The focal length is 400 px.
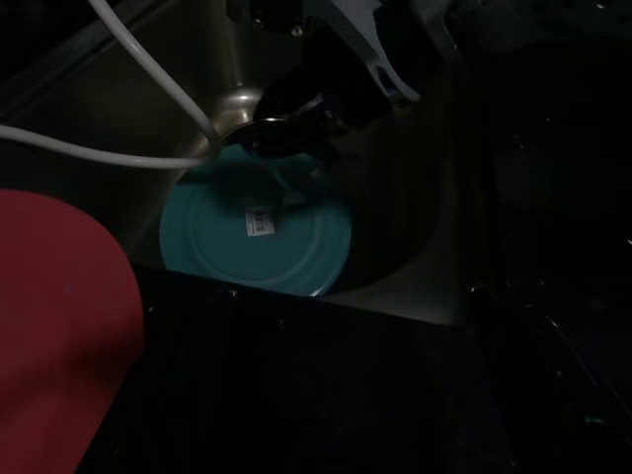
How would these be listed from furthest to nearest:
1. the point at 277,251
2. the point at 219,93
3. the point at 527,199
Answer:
the point at 219,93, the point at 277,251, the point at 527,199

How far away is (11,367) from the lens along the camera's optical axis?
0.144 metres

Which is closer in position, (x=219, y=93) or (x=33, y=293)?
(x=33, y=293)

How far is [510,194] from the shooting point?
0.724 ft

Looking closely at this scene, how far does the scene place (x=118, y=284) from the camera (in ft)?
0.511

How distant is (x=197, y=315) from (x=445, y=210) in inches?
7.32

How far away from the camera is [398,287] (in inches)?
7.97

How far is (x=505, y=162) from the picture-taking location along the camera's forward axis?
0.233 m

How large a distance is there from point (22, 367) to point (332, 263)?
0.263 m

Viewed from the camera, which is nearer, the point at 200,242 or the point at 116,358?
the point at 116,358

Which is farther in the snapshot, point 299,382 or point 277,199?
point 277,199

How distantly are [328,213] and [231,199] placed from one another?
0.103 m

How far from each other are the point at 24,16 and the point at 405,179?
14.99 inches

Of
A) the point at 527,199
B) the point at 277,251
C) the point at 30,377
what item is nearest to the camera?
the point at 30,377

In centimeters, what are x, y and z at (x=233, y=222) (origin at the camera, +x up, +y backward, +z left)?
(1.4, -41.0, 9.2)

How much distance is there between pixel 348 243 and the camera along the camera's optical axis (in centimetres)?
39.2

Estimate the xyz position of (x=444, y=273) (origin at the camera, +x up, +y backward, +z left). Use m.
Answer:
(-0.019, -0.208, -0.063)

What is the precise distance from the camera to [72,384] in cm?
14.3

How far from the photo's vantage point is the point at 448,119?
0.999ft

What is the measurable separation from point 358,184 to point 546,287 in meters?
0.294

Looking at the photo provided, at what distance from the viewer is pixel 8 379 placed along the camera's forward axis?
142 millimetres

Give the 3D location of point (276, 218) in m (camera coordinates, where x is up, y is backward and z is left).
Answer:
(0.018, -0.415, 0.049)
